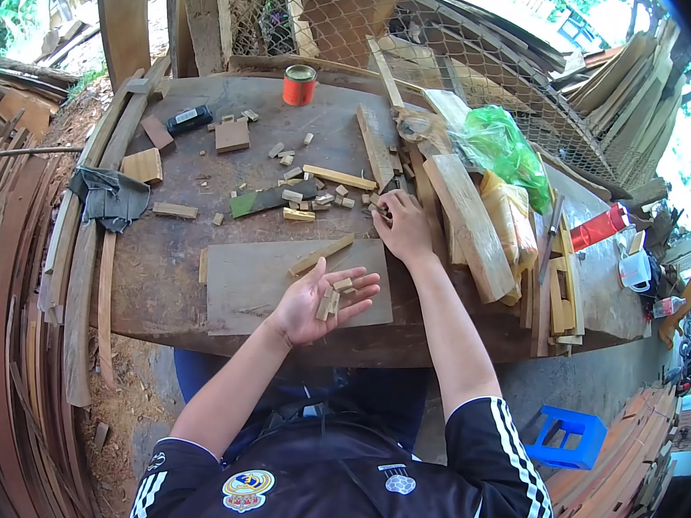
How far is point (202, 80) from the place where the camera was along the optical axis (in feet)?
1.87

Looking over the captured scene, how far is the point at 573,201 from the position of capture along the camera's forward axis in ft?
2.68

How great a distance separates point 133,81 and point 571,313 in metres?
1.29

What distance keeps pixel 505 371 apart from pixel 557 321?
955 mm

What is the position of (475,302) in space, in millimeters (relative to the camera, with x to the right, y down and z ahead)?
(281, 90, 550)

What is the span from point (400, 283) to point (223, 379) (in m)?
0.34

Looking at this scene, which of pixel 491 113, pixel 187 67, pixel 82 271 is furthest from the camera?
pixel 187 67

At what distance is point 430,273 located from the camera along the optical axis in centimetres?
44.9

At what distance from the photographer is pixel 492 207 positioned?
56.5 centimetres

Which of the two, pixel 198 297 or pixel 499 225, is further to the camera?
pixel 499 225

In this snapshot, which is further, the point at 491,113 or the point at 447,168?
the point at 491,113

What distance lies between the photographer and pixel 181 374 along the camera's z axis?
21.53 inches

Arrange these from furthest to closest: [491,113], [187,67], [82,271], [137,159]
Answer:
[187,67]
[491,113]
[137,159]
[82,271]

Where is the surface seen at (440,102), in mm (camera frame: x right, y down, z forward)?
(295, -472, 711)

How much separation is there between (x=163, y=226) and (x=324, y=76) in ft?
2.25

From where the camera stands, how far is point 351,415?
0.46m

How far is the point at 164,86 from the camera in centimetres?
51.6

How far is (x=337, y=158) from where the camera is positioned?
575mm

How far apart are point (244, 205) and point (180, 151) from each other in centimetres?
21.7

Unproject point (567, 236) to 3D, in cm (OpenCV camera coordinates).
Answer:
(67.4, -7.6, 64.3)

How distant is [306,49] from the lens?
4.268ft

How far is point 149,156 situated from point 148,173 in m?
0.04

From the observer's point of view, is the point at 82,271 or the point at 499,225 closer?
the point at 82,271
